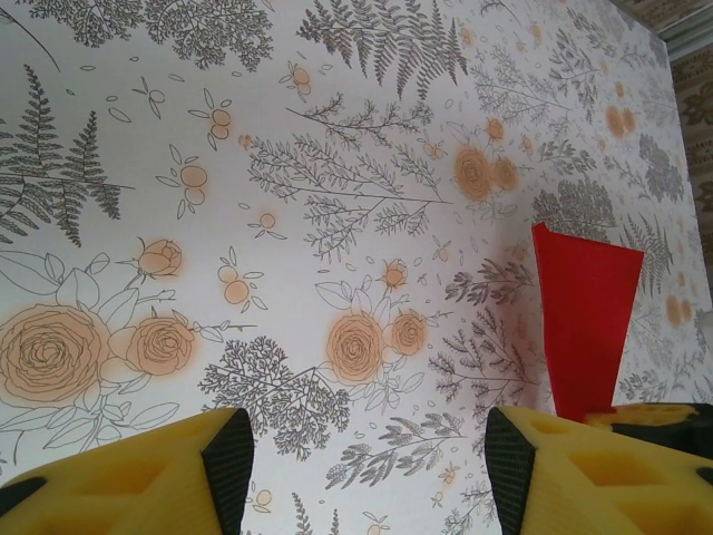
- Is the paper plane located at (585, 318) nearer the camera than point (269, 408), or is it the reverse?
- Point (269, 408)
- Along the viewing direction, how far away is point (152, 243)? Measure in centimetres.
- 20.0 centimetres
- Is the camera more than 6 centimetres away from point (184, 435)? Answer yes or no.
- Yes
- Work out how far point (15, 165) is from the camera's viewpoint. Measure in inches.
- 6.9 inches
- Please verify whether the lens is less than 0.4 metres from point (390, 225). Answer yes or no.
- Yes
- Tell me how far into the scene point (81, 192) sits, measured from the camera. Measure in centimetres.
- 18.7 centimetres
